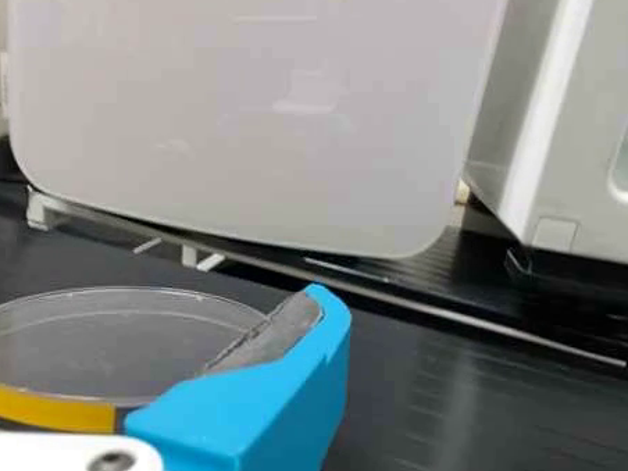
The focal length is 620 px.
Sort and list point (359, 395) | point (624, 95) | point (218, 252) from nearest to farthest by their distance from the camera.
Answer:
point (359, 395), point (624, 95), point (218, 252)

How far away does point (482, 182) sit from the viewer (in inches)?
16.10

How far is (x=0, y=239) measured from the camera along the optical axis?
0.34 meters

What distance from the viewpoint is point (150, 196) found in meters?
0.39

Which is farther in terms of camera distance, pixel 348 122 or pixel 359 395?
pixel 348 122

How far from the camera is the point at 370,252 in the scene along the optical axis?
1.210ft

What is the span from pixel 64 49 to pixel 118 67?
0.04m

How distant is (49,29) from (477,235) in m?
0.31

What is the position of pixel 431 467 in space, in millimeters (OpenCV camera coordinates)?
(38, 75, 203)

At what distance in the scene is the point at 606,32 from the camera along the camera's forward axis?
29.6cm

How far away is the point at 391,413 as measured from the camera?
0.747ft

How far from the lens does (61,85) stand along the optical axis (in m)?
0.38

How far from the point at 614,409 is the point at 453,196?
0.14 metres

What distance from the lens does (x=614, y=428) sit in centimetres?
24.2

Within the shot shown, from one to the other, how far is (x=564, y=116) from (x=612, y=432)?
15.1 centimetres

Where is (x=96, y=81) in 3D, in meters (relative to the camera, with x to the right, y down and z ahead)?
(-0.129, -0.091, 0.373)

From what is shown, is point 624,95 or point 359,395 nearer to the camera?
point 359,395
